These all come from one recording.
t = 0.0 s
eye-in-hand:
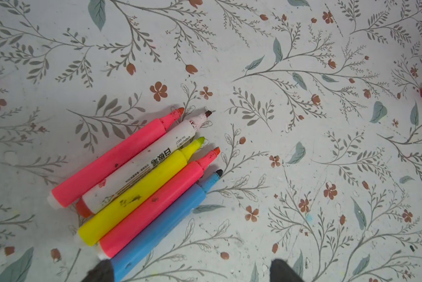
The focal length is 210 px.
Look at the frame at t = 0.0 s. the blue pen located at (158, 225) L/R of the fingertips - left
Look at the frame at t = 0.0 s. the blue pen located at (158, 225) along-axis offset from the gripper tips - 65 millimeters
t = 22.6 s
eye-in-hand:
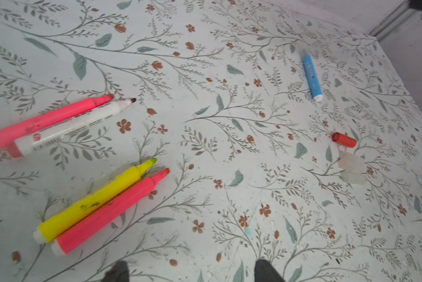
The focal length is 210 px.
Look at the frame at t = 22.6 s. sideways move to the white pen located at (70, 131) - left 126 millimeters
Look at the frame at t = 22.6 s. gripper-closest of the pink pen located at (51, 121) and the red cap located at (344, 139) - the pink pen
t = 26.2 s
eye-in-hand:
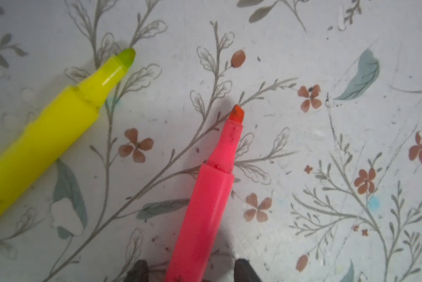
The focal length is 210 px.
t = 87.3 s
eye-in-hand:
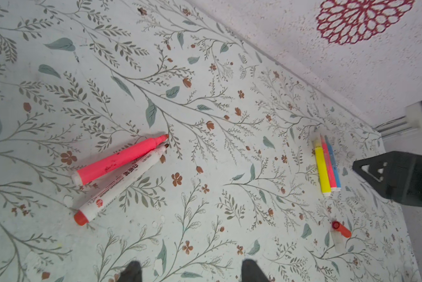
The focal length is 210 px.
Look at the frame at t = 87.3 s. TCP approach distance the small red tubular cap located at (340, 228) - 240 millimeters
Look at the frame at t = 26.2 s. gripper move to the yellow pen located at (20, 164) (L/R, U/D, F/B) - left 61 millimeters / up 48 millimeters / forward 6 millimeters
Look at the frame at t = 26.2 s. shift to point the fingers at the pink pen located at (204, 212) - right 5 millimeters / up 29 millimeters
